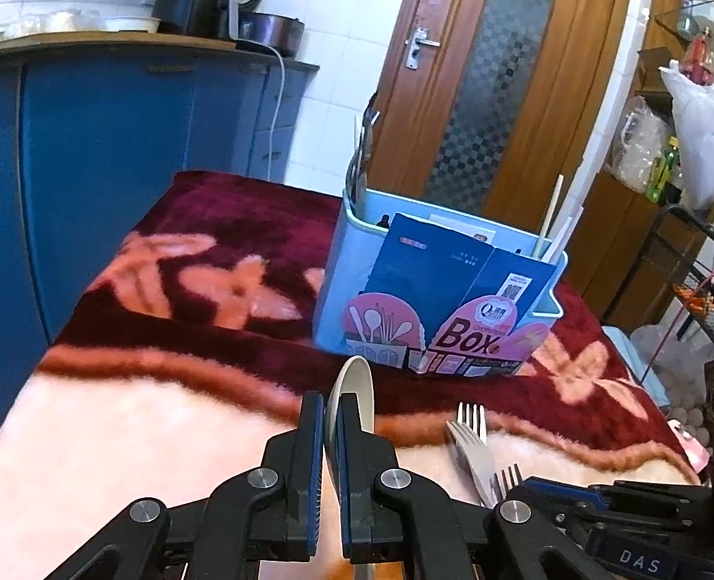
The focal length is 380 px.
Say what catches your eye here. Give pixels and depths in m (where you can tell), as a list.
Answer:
- white spoon [352, 387]
- wooden door [496, 54]: 1.184 m
- light blue utensil box [435, 276]: 0.228 m

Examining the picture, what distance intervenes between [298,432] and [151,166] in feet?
2.666

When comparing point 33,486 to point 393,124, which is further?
point 393,124

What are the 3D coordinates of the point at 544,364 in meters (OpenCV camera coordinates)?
(0.200, 0.078, 0.366)

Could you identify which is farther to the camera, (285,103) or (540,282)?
(285,103)

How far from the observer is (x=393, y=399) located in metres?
0.242

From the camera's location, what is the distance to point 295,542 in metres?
0.062

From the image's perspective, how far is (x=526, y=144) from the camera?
1330mm

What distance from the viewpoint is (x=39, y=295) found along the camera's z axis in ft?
1.648

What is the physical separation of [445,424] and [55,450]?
23.5cm

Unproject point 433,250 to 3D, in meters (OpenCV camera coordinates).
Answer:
(0.045, -0.023, 0.219)

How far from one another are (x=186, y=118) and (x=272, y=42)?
0.608 metres

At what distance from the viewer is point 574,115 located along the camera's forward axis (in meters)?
1.219

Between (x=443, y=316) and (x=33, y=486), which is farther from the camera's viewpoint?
(x=443, y=316)

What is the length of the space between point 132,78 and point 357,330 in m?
0.650

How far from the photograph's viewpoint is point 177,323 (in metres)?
0.245

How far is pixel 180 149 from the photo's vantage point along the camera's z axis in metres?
0.796

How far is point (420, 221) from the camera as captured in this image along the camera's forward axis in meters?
0.209
